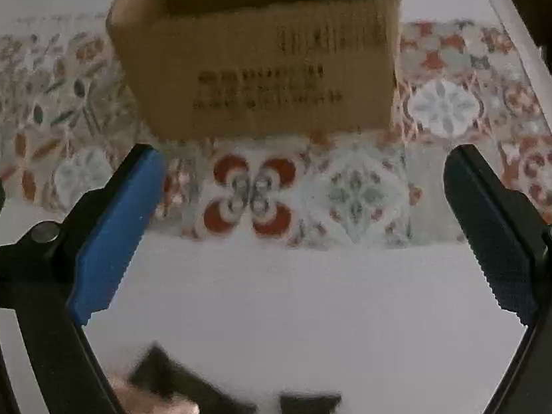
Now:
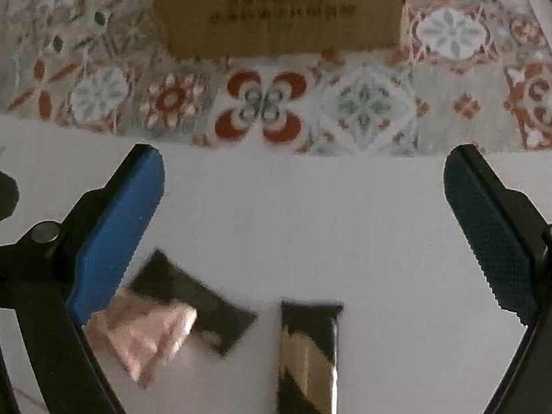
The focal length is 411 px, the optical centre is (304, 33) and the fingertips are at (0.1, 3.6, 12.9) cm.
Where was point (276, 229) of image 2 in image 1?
[271, 325]
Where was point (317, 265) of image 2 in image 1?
[314, 359]
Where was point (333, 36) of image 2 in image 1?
[322, 119]
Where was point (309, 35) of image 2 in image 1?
[296, 119]
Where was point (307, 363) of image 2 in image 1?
out of view
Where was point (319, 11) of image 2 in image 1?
[306, 99]
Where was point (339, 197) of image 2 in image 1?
[333, 291]
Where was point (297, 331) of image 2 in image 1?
out of view
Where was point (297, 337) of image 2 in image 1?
out of view
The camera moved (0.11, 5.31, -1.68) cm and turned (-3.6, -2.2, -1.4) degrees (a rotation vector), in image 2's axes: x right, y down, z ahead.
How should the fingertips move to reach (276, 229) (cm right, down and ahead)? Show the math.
In image 1: (271, 325)
Lens distortion: too large to triangulate
Depth ≈ 26.9 cm
Right of the camera ≈ -2.0 cm
Down from the camera ≈ 14.0 cm
From the fingertips = (right, down, depth) - fingertips = (-2.0, 14.0, 26.9) - (0.1, 3.6, 12.9) = (-2.1, 10.4, 14.0) cm
Between the fingers? no
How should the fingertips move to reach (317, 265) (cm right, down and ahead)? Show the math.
In image 1: (314, 359)
Lens distortion: too large to triangulate
Depth ≈ 24.6 cm
Right of the camera ≈ 0.9 cm
Down from the camera ≈ 15.7 cm
From the fingertips = (right, down, depth) - fingertips = (0.9, 15.7, 24.6) - (0.1, 3.6, 12.9) = (0.8, 12.1, 11.7) cm
Between the fingers? no
